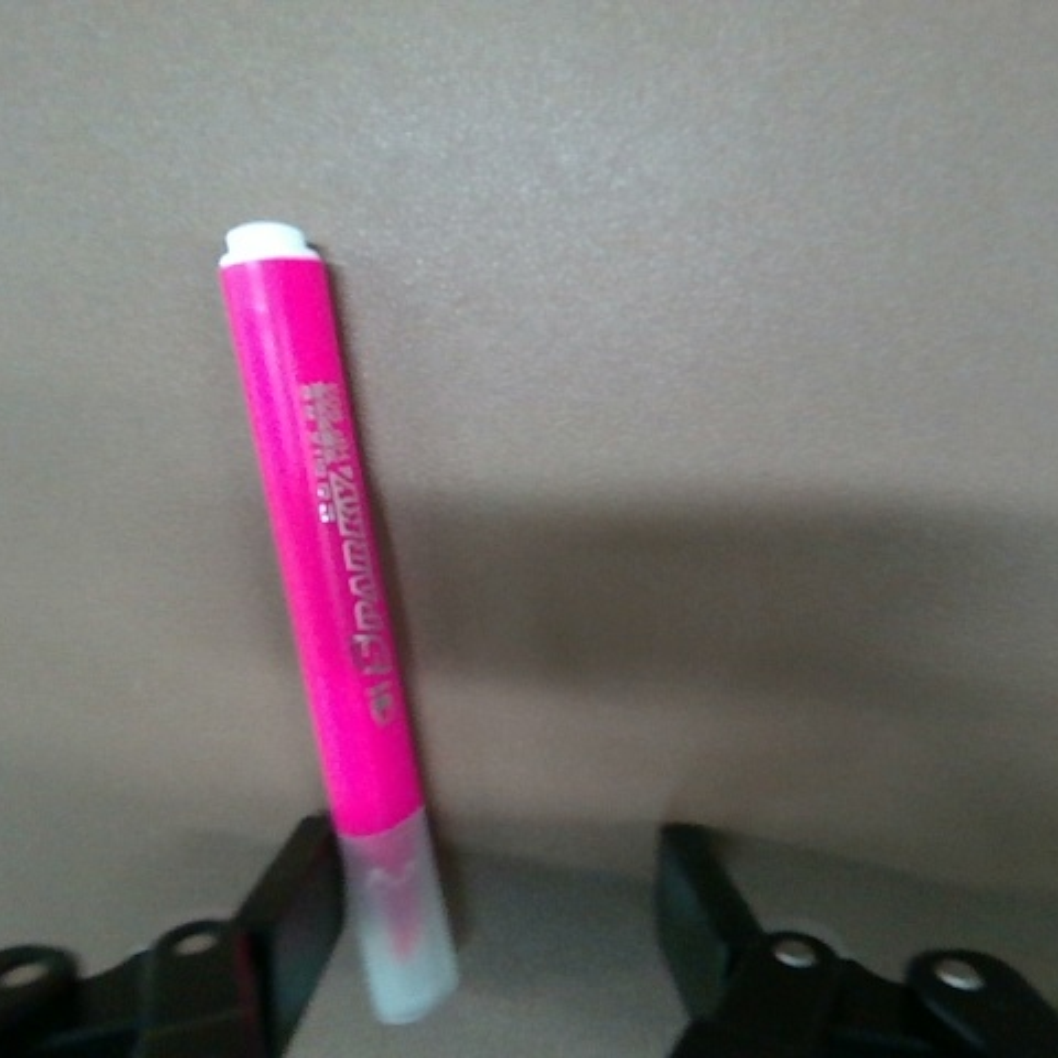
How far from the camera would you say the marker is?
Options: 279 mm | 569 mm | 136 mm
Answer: 136 mm
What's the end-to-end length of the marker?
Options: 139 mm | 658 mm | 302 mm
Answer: 139 mm
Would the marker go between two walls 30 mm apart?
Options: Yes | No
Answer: Yes
